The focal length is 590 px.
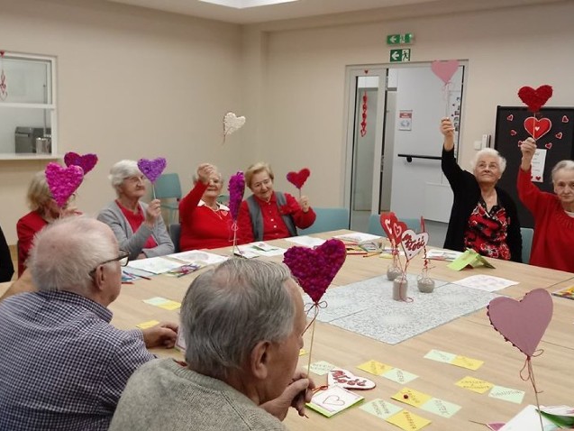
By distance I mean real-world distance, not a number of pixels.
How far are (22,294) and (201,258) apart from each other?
1.87m

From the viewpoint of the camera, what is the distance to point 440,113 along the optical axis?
801 cm

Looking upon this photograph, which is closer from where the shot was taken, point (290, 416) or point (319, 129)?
point (290, 416)

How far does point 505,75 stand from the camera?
19.4 ft

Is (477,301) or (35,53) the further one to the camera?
(35,53)

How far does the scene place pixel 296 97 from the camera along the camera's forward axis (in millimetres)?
7847

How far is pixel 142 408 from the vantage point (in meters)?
1.11

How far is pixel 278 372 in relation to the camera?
47.1 inches

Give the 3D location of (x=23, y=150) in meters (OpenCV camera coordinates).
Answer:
(-2.85, -0.71, 6.42)

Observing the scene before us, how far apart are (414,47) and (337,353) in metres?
5.22

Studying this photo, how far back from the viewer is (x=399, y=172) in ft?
28.4

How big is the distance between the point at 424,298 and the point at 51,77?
5174 mm

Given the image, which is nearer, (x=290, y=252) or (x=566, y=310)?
(x=290, y=252)

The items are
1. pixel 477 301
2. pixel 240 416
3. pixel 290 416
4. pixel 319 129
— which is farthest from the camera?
pixel 319 129

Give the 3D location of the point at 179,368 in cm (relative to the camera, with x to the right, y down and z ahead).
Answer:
(-21, 30, 115)

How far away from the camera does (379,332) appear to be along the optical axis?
2.31 m

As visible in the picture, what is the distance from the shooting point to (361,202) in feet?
26.6

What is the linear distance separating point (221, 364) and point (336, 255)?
784mm

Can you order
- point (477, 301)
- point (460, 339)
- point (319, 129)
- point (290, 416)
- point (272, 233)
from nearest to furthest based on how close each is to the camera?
point (290, 416) < point (460, 339) < point (477, 301) < point (272, 233) < point (319, 129)

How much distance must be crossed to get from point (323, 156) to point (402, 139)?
1.54 meters

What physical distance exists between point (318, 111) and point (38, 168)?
3.43 meters

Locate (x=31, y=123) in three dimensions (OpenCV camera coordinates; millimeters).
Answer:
(-2762, -1000, 6428)

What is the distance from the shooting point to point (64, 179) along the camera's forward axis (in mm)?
2848
